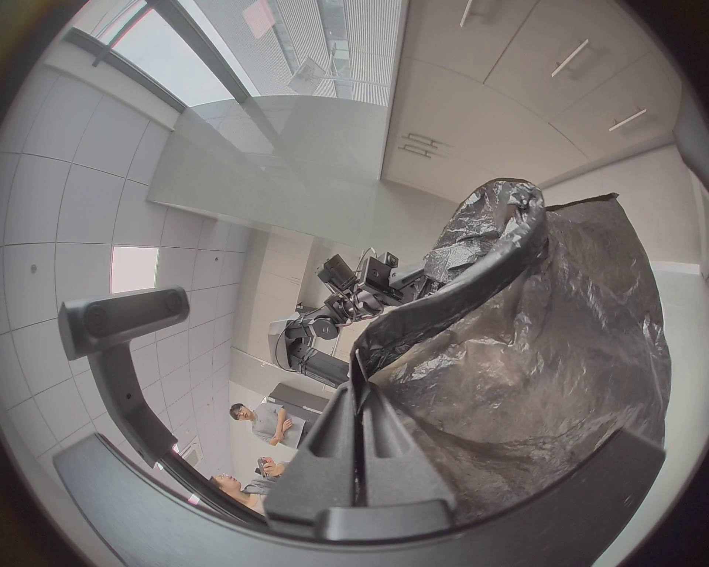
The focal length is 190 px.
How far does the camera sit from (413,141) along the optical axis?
63.7 cm

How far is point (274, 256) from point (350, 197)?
1.998 m

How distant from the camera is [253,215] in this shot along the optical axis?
1.083 m

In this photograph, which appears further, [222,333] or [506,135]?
[222,333]

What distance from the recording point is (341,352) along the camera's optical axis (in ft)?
8.797

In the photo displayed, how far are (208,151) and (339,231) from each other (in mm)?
1247

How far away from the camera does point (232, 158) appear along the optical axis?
1.048 metres

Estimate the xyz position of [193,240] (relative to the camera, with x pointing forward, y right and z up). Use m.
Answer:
(1.817, -1.890, 0.513)

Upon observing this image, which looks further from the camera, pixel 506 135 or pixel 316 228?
pixel 316 228

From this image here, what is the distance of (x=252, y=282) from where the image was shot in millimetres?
2919

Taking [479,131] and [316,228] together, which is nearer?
[479,131]

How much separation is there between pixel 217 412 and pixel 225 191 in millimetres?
3995

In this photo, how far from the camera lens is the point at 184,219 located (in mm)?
1611

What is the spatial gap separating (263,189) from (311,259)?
1.719 m

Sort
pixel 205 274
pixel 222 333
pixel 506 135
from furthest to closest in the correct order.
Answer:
pixel 222 333 → pixel 205 274 → pixel 506 135

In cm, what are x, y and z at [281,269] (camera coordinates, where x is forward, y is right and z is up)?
(270.3, -105.3, 21.1)

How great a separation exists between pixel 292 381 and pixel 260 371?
63.3 cm

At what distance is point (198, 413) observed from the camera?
89.57 inches

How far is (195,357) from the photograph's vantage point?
7.190 ft

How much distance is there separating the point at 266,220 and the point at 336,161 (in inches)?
22.08

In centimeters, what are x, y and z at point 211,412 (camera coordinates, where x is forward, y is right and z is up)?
(261.8, -263.9, -236.9)

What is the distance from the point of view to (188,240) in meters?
1.742

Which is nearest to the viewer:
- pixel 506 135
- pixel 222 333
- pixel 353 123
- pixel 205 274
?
pixel 506 135
